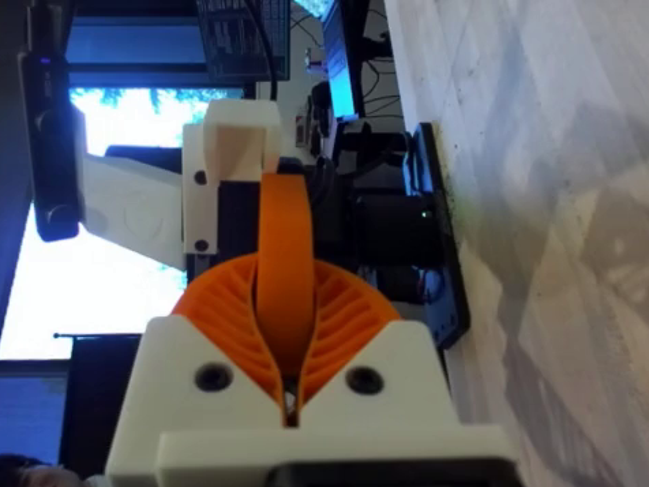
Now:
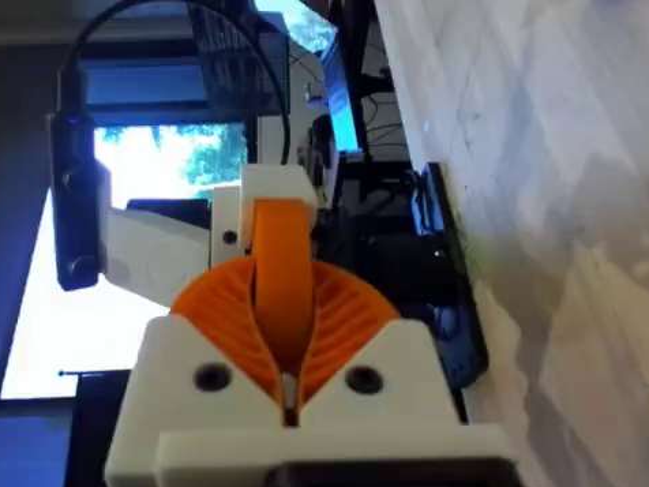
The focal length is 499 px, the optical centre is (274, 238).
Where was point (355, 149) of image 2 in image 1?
[351, 115]
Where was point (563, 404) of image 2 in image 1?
[540, 359]
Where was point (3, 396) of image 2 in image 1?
[0, 356]
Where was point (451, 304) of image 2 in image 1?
[436, 266]
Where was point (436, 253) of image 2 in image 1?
[424, 213]
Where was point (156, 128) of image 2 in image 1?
[154, 93]
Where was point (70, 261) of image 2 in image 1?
[47, 209]
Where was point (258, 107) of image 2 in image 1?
[257, 71]
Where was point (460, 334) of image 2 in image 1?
[443, 295]
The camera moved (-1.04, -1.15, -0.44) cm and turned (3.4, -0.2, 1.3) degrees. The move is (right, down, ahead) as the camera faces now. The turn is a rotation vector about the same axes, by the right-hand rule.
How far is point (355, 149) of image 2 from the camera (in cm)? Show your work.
Same point in image 1: (351, 115)
Lens distortion: small
With the camera's turn undone = (351, 115) rotated by (-3.4, 0.2, -1.3) degrees = (349, 144)
Shift in x = 349 - 355 = -6 px, too small to triangulate
Estimated depth: about 98.5 cm
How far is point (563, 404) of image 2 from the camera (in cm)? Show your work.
Same point in image 1: (540, 359)
Lens distortion: small
With the camera's turn undone = (540, 359) rotated by (-3.4, 0.2, -1.3) degrees = (550, 385)
Shift in y = 385 - 404 = -19 px
Pixels from centre = 385 - 238 = 147 px
Depth = (focal length * move down - pixels from centre * move ahead) / shift = (499 * (-1.15) - 147 * (-0.44)) / (-19) = (-573.85 - (-64.68)) / (-19) = -509.17 / (-19) = 26.8 cm
